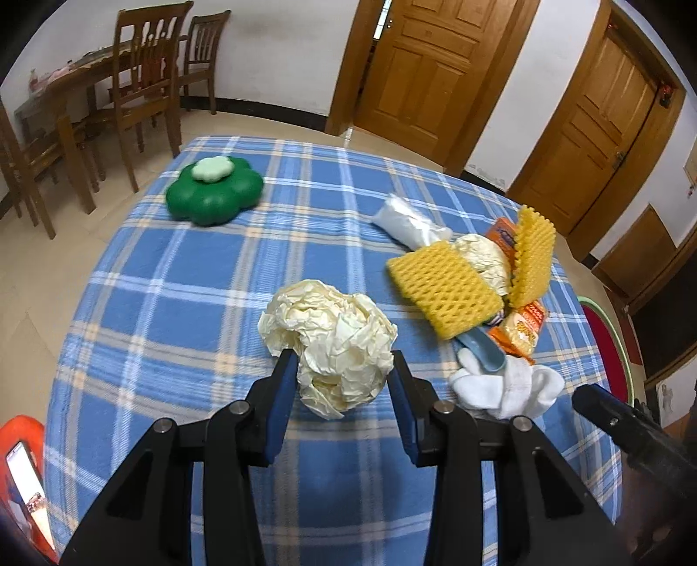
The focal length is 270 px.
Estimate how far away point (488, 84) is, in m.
1.097
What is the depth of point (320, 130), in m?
1.660
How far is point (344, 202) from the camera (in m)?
0.264
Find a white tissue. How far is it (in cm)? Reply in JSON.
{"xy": [342, 338], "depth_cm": 10.0}
